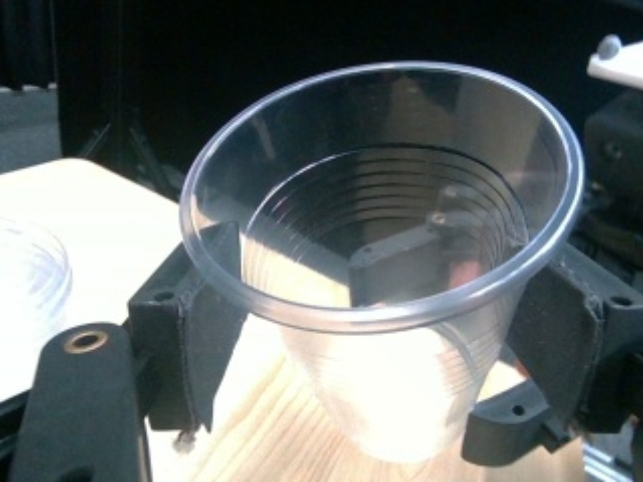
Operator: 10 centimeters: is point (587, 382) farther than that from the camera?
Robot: no
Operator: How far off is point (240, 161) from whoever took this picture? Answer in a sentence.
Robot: Point (240, 161) has a depth from the camera of 10.4 centimeters.
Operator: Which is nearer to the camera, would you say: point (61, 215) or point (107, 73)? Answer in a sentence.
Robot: Between point (61, 215) and point (107, 73), the one closer to the camera is point (61, 215).
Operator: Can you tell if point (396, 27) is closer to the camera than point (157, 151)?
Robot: yes
